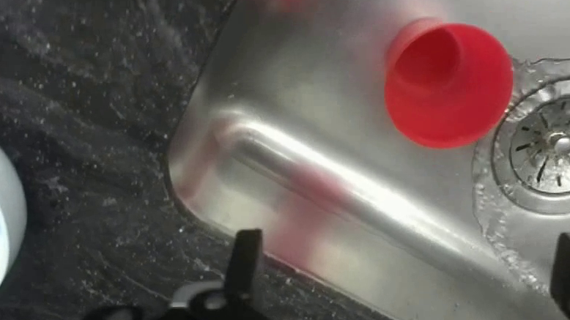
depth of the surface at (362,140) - 42.2 cm.
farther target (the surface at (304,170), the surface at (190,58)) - The surface at (304,170).
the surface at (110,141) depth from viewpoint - 29.6 cm.
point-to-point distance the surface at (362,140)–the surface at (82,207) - 21.1 cm.
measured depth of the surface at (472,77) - 38.2 cm.
